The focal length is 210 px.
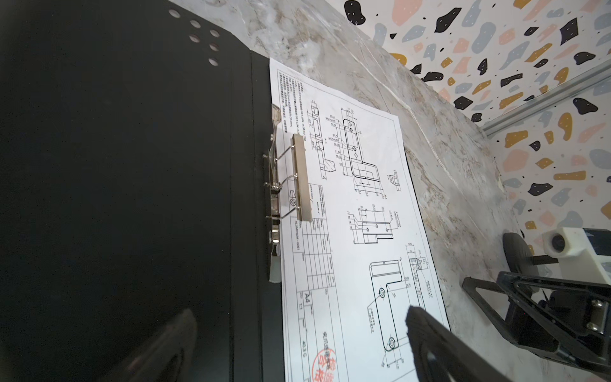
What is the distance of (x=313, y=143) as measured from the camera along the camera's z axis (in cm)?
21.7

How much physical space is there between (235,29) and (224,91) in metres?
0.081

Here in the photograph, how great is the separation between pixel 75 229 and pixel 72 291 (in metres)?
0.027

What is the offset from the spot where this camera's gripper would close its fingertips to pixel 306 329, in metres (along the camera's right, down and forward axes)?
(0.004, 0.036, 0.061)

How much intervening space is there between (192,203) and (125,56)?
0.331 feet

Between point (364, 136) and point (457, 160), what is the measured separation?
0.951 ft

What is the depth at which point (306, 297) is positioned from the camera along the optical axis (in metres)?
0.162

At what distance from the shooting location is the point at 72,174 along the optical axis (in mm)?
108

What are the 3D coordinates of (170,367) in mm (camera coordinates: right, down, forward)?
(-48, 56, 77)

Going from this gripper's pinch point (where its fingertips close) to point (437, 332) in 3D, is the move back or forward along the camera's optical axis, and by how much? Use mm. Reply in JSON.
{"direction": "back", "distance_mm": 18}

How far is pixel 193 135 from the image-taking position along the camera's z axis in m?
0.149

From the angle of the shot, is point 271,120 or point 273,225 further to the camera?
point 271,120

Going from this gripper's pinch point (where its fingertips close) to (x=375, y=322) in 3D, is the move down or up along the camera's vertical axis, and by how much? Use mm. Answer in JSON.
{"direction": "down", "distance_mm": 51}

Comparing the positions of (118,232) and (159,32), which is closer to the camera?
(118,232)

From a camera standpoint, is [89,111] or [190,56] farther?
[190,56]

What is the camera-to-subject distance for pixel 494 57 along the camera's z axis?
0.464 metres

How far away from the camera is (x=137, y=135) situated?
13.0 centimetres

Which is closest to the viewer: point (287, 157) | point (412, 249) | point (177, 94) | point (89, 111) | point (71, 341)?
point (71, 341)

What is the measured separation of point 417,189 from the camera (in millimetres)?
308

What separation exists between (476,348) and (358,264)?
0.220 meters

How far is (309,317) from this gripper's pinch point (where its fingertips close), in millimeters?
71

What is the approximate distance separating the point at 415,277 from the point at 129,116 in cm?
29.1

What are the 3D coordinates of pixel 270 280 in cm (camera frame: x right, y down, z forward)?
(-2.2, 5.3, 15.1)

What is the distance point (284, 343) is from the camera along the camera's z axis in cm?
14.4

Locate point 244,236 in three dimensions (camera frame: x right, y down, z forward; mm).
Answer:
(-39, 23, 149)

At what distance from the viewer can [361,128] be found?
270 mm

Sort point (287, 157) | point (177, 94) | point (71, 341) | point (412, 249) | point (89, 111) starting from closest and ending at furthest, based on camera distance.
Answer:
1. point (71, 341)
2. point (89, 111)
3. point (177, 94)
4. point (287, 157)
5. point (412, 249)
